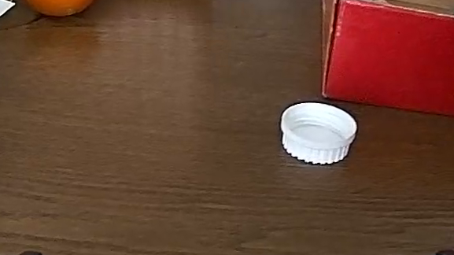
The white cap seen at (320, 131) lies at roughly 12.5 inches from the camera.
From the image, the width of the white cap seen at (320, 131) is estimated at 1.6 inches.
